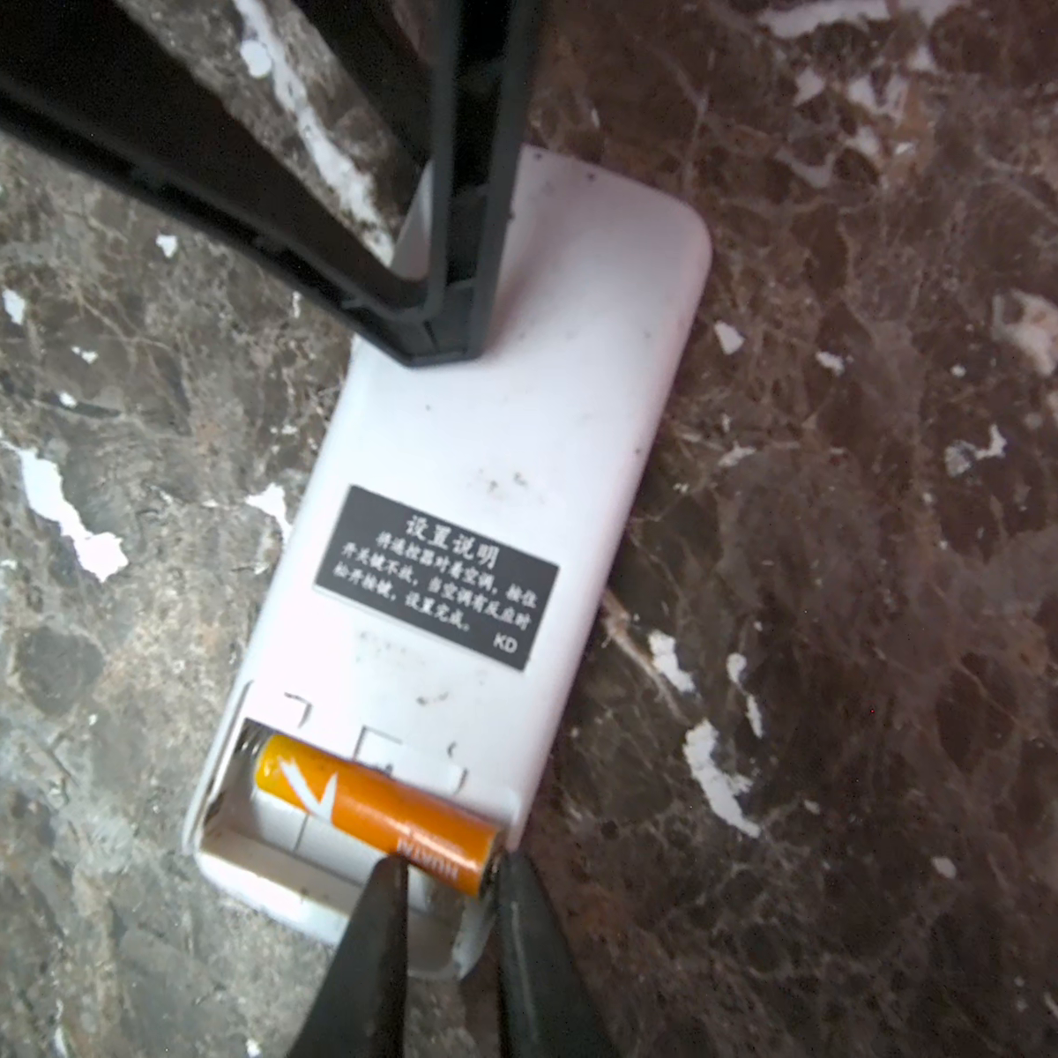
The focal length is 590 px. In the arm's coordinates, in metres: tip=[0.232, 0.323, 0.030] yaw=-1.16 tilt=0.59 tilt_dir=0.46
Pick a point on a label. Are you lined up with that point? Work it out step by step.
Label: at (437, 579)
Going straight down, the gripper lands at: (440, 888)
Offset right in the picture ≈ -0.001 m
Offset up in the picture ≈ 0.046 m
Picture right, in the arm's axes = (cos(yaw), sin(yaw)) = (cos(-1.16), sin(-1.16)) = (0.399, -0.917)
Picture up, in the arm's axes = (-sin(yaw), cos(yaw)) = (0.917, 0.399)
Move = offset right × picture right + offset up × picture up = -0.001 × (0.399, -0.917) + 0.046 × (0.917, 0.399) = (0.042, 0.019) m
New position = tip + move = (0.232, 0.323) + (0.042, 0.019) = (0.274, 0.342) m
Length of the move = √(0.042² + 0.019²) = 0.046 m
Lined up (within 0.02 m)? 0.046 ≥ 0.02, so no
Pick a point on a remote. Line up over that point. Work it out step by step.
Remote: at (561, 429)
Going straight down, the gripper lands at: (440, 888)
Offset right in the picture ≈ 0.020 m
Offset up in the picture ≈ 0.069 m
Picture right, in the arm's axes = (cos(yaw), sin(yaw)) = (cos(-1.16), sin(-1.16)) = (0.399, -0.917)
Picture up, in the arm's axes = (-sin(yaw), cos(yaw)) = (0.917, 0.399)
Move = offset right × picture right + offset up × picture up = 0.020 × (0.399, -0.917) + 0.069 × (0.917, 0.399) = (0.071, 0.009) m
New position = tip + move = (0.232, 0.323) + (0.071, 0.009) = (0.303, 0.332) m
Length of the move = √(0.071² + 0.009²) = 0.072 m
Lined up already (within 0.02 m)? 0.072 ≥ 0.02, so no
